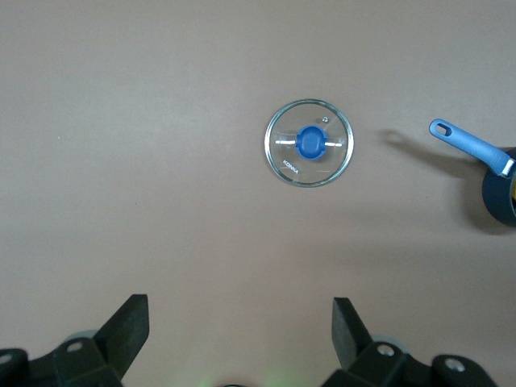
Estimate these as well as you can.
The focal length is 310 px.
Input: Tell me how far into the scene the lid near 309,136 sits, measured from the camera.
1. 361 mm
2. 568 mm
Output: 2
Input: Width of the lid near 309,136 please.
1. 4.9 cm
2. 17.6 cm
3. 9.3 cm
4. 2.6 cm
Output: 2
